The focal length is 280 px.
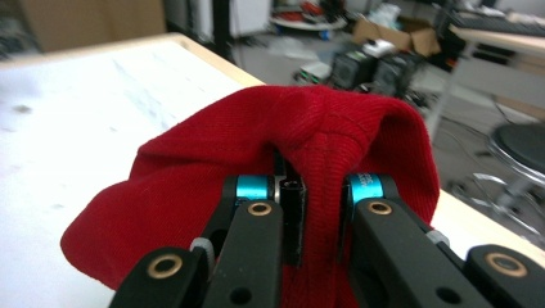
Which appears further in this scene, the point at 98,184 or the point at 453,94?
the point at 453,94

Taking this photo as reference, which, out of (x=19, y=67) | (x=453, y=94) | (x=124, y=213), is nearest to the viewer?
(x=124, y=213)

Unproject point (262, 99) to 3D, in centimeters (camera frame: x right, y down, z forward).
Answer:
(-0.4, -2.3, 11.8)

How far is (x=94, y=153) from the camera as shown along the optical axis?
1.229ft

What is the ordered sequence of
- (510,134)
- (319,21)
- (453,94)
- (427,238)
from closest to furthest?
(427,238), (510,134), (453,94), (319,21)

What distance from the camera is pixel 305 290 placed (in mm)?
90

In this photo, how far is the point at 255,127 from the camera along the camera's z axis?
0.113m

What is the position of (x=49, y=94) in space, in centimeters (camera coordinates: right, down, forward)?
(-38.3, -10.2, 47.7)

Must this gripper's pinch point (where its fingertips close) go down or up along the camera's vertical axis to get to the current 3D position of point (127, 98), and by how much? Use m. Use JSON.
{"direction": "up", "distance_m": 0.102}

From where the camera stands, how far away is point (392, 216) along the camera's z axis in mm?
68

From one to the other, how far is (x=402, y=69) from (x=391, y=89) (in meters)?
0.123

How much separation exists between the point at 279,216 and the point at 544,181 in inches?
42.94

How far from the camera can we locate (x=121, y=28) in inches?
74.76

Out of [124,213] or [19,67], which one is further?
[19,67]

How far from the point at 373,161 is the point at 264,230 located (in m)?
0.061

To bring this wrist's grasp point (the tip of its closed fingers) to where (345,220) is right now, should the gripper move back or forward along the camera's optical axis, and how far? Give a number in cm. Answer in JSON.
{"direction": "back", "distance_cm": 2.7}

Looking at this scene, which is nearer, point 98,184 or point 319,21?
point 98,184

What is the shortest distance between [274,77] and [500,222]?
1686mm

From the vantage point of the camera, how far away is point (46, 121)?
0.419 m

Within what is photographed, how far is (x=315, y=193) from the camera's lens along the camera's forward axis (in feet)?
0.267

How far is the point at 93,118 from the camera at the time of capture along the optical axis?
432mm

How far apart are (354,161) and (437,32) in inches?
116.20

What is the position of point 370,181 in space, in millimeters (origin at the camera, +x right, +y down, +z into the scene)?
(30, 8, 84)

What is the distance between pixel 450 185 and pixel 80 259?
1540 millimetres

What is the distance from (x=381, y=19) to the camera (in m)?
2.551

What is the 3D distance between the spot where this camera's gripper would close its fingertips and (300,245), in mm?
34

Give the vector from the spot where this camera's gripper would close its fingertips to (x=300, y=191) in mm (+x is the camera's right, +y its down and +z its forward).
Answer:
(-1, 5, -30)
